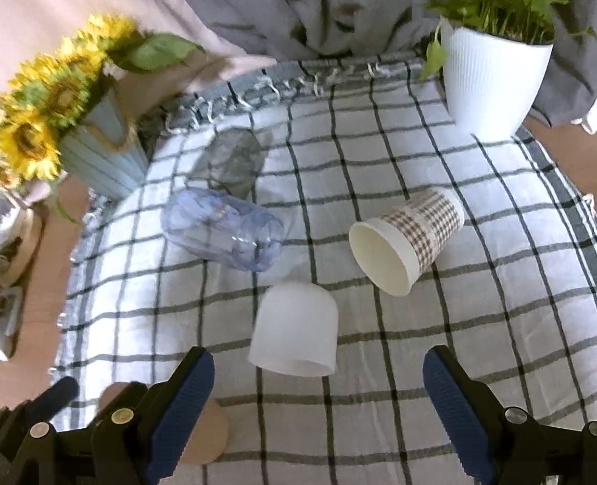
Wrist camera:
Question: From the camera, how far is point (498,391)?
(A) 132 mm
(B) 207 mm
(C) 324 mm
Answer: (B)

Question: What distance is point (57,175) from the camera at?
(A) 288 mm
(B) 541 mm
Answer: (A)

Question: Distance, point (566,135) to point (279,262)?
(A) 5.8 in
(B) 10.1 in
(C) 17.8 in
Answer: (C)

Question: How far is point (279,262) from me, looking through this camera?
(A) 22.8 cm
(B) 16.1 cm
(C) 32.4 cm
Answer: (C)

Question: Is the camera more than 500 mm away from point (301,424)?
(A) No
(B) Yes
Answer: (A)

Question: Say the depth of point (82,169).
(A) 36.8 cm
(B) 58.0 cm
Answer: (A)

